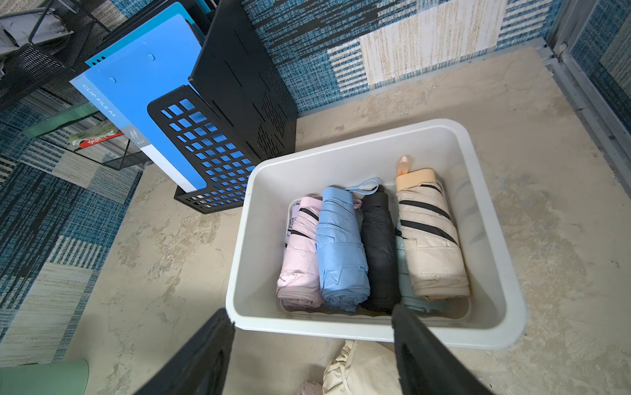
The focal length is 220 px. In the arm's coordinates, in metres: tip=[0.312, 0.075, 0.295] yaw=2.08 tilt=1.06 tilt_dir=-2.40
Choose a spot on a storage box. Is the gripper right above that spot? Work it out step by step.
Storage box: at (288, 177)
Going straight down, the gripper lands at: (368, 334)
Error right in the picture ≈ -0.110 m
Error up in the picture ≈ 0.209 m
Picture right, in the arm's axes = (cos(yaw), sin(yaw)) = (cos(2.08), sin(2.08)) = (-0.487, 0.873)
Picture up, in the arm's axes = (-sin(yaw), cos(yaw)) = (-0.873, -0.487)
Move = error right · picture right + error up · picture up = -0.110 · (-0.487, 0.873) + 0.209 · (-0.873, -0.487) = (-0.129, -0.198) m
Target = tip + move = (0.312, 0.075) + (-0.129, -0.198) = (0.183, -0.123) m
Distance to move = √((-0.129)² + (-0.198)²) = 0.236 m
Lined up (within 0.02 m)? 0.236 ≥ 0.02, so no
